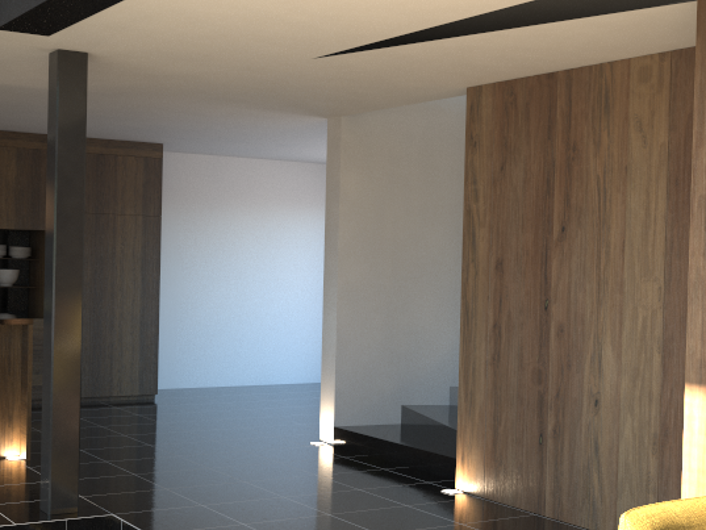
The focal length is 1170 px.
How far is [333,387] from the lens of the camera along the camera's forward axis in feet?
31.4

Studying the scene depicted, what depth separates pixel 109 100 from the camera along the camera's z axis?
29.5ft

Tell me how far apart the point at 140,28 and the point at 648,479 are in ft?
11.9

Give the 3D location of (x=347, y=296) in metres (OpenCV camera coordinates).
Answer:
(-0.04, 0.26, 9.59)

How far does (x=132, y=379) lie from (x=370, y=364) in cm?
352

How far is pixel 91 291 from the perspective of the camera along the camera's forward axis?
1195 cm

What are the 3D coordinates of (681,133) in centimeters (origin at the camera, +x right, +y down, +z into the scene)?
(175, -70, 615)

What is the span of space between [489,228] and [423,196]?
2.33m

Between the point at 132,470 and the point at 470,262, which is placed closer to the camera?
the point at 470,262

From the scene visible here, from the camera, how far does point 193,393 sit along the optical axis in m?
12.9

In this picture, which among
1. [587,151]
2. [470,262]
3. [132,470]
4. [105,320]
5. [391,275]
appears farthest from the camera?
[105,320]

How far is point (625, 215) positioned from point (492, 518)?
197 cm

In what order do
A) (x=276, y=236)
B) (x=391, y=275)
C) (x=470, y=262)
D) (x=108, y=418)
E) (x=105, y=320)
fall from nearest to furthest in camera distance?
1. (x=470, y=262)
2. (x=391, y=275)
3. (x=108, y=418)
4. (x=105, y=320)
5. (x=276, y=236)

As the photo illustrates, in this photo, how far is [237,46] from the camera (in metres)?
6.53

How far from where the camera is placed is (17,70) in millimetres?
7631

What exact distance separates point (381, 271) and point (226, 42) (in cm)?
366

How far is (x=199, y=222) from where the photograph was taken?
44.3 feet

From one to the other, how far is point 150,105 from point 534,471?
4.26 metres

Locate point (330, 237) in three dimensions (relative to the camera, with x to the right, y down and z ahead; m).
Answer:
(-0.18, -0.23, 9.66)

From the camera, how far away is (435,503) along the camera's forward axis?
7.35 m

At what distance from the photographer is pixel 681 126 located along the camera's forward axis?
242 inches

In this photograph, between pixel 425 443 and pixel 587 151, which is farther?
pixel 425 443
